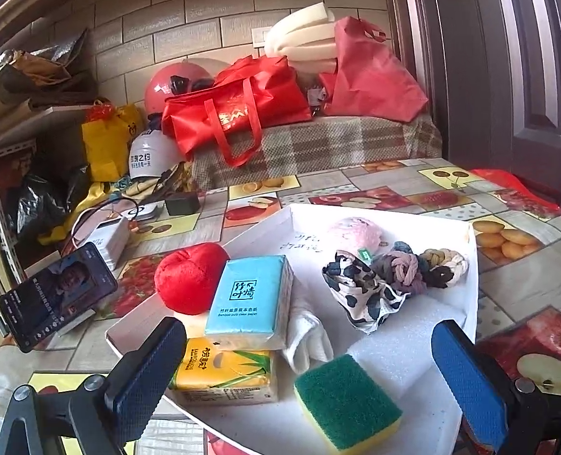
[request] How far apart, point to point, are the cow-print scrunchie near (360,295) and the blue tissue pack near (250,300), in cm? Reply in plain English.
[reply] The Euclidean distance from the cow-print scrunchie near (360,295) to the blue tissue pack near (250,300) measures 7.6 cm.
[request] Need depth of the pink puff near (355,231) from the camera. Answer in cm. Reply in plain English.
[reply] The pink puff near (355,231) sits 30.6 cm from the camera.
[request] Give the 3D distance separating the white cloth near (307,340) and the green-and-yellow sponge near (347,400). Answer in cm. Reply in plain English.
[reply] The actual distance between the white cloth near (307,340) and the green-and-yellow sponge near (347,400) is close to 5.3 cm.
[request] Depth estimate for the point at (241,359), please. Answer in cm. Reply in plain English.
[reply] The range from the camera to the point at (241,359) is 18.3 cm.
[request] I want to know how far the stand near (76,327) is from the camera. Answer in cm. Reply in plain English.
[reply] Seen from the camera, the stand near (76,327) lies at a depth of 27.7 cm.
[request] What's the distance between the white power bank near (112,237) and the pink puff near (355,231), in cm? Reply in plain English.
[reply] Taking depth into account, the white power bank near (112,237) and the pink puff near (355,231) are 38.1 cm apart.
[request] Under 8.4 cm from the camera, the cow-print scrunchie near (360,295)?
[reply] No.
[request] Compute the norm of the vector from the red plush ball near (189,277) to the stand near (76,327). Answer in cm. Reply in plain English.
[reply] Between the red plush ball near (189,277) and the stand near (76,327), the distance is 20.1 cm.
